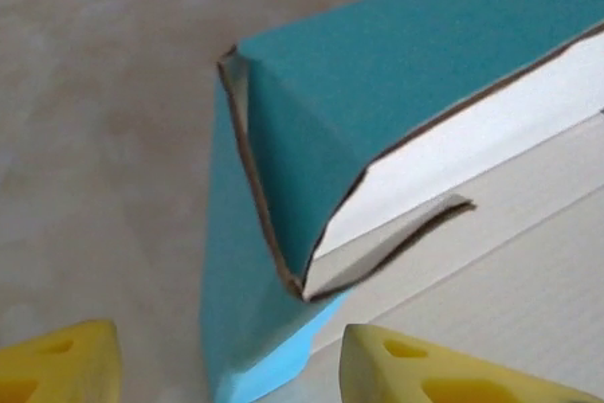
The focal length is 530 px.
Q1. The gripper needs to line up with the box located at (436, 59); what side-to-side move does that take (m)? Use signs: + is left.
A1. -0.024

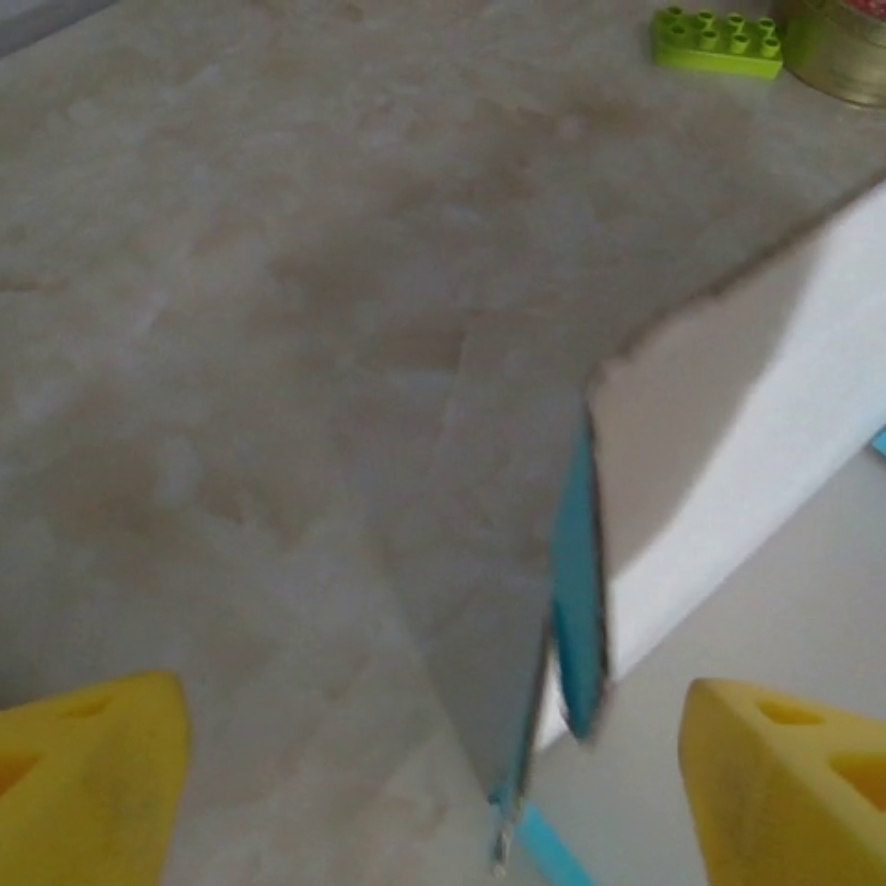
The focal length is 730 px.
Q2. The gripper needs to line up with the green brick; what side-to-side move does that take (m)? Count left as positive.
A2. -0.146

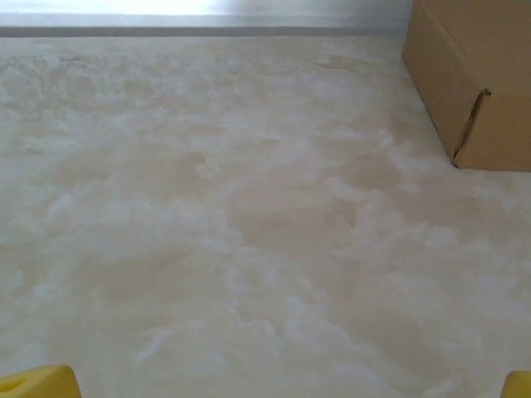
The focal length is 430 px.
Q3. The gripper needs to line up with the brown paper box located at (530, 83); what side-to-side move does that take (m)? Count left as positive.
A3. -0.138

